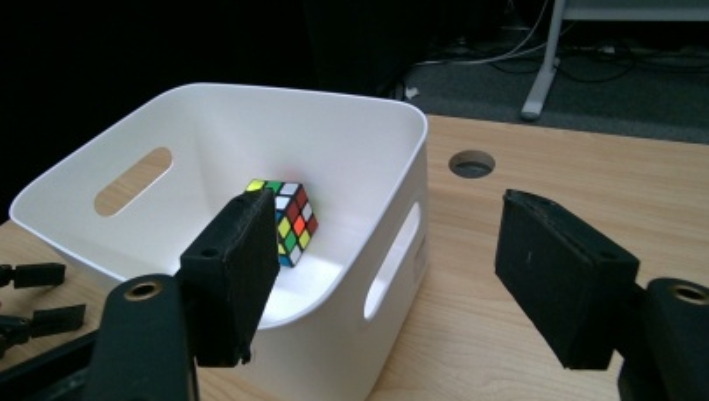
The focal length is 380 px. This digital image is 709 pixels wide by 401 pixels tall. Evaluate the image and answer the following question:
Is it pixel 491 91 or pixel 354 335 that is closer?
pixel 354 335

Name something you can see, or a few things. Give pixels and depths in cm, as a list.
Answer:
- bin [336, 140]: 31.4 cm
- cube [286, 223]: 33.0 cm

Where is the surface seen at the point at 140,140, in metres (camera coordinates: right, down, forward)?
(-0.188, -0.052, 0.334)

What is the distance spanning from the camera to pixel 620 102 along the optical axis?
1.47 metres

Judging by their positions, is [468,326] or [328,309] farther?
[468,326]

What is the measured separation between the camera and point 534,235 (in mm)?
84

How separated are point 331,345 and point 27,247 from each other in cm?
47.7

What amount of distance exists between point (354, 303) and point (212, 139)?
0.27 m

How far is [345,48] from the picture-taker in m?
1.53

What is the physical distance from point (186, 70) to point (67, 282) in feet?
2.76

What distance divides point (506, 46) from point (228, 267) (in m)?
2.14

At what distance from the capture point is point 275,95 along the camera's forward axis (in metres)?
0.32

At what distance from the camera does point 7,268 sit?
369 mm

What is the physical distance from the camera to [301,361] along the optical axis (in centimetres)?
18.4

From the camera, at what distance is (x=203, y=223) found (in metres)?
0.41

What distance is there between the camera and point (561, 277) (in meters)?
0.07

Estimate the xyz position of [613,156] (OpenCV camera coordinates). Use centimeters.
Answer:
(26.8, -4.5, 39.0)

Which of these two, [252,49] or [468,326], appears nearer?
[468,326]
